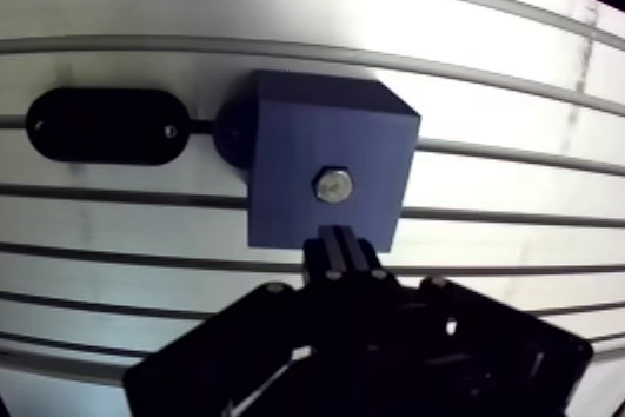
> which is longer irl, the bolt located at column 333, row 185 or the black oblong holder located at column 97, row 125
black oblong holder
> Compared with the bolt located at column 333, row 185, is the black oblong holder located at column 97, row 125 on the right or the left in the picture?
left
